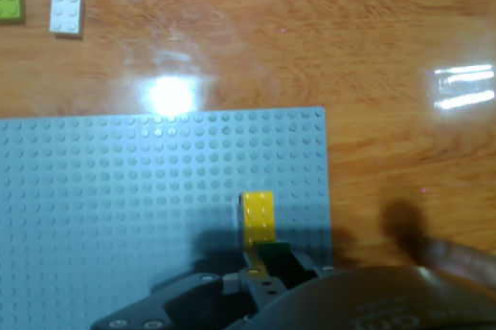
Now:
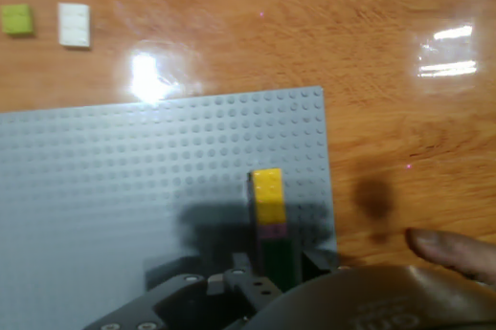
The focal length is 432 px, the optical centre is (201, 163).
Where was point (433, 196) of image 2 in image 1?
[446, 205]
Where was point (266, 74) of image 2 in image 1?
[267, 68]
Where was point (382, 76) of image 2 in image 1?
[391, 73]
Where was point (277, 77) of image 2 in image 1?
[278, 73]
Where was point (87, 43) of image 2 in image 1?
[77, 30]
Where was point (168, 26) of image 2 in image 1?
[164, 16]
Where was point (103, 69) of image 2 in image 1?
[95, 59]
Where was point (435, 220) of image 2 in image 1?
[448, 231]
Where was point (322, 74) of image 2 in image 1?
[326, 70]
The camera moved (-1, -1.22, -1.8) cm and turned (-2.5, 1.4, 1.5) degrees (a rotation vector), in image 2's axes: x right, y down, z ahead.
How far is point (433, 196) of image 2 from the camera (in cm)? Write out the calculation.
In image 1: (446, 205)
Lens distortion: small
Without the rotation = (446, 205) rotated by (2.5, -1.4, -1.5) degrees = (432, 179)
Shift in y = 179 - 196 = -17 px
Pixels from centre = 179 - 163 = 16 px
Depth = (focal length * move down - pixels from centre * move ahead) / shift = (432 * (-1.22) - 16 * (-1.8)) / (-17) = (-527.04 - (-28.8)) / (-17) = -498.24 / (-17) = 29.3 cm
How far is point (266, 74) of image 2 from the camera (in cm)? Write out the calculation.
In image 1: (267, 68)
Lens distortion: small
Without the rotation = (267, 68) rotated by (2.5, -1.4, -1.5) degrees = (254, 47)
Shift in y = 47 - 74 = -27 px
Pixels from centre = 47 - 163 = -116 px
Depth = (focal length * move down - pixels from centre * move ahead) / shift = (432 * (-1.22) - (-116) * (-1.8)) / (-27) = (-527.04 - 208.8) / (-27) = -735.84 / (-27) = 27.3 cm
